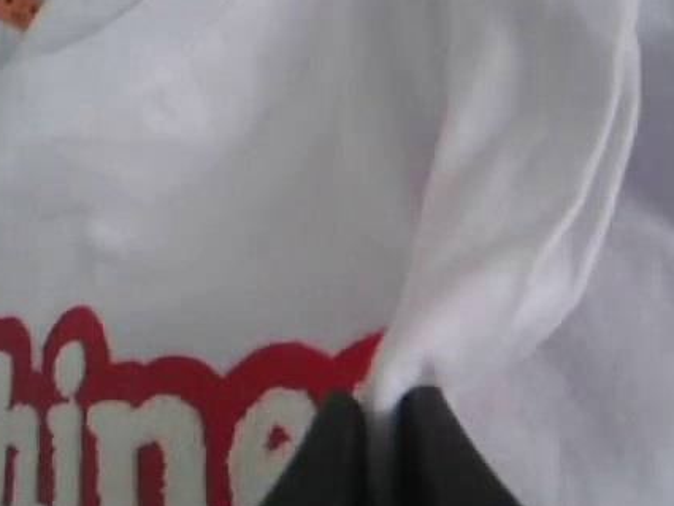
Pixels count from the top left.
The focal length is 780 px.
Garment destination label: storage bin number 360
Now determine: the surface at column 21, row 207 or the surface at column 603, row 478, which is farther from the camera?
The surface at column 21, row 207
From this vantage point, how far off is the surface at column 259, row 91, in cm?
Around 23.1 cm
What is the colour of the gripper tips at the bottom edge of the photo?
The gripper tips are black.
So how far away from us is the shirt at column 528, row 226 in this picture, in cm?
Around 15.0 cm
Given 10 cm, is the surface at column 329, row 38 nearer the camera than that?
No
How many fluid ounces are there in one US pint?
There are 16 US fluid ounces in one US pint.
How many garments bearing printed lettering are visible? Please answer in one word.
One
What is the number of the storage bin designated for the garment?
The designated storage bin is number 360.
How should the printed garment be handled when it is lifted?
It should be gripped gently by a fold of the fabric so that it is not stretched or torn.
